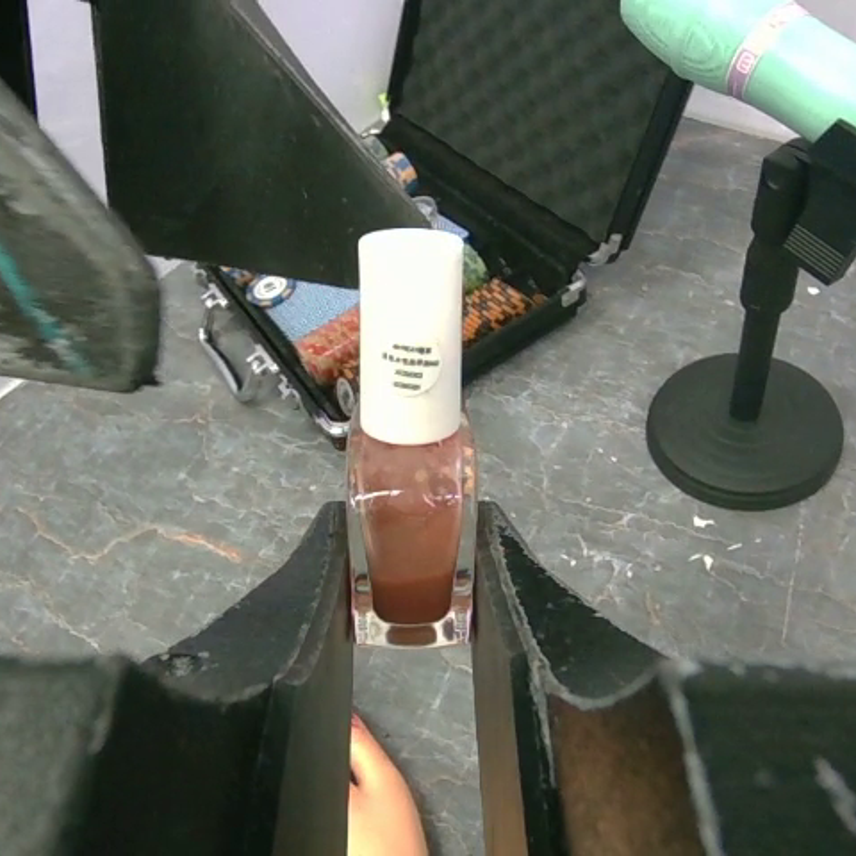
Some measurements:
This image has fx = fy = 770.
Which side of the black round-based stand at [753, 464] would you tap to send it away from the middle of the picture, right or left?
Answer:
left
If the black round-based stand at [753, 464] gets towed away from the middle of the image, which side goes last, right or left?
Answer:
left
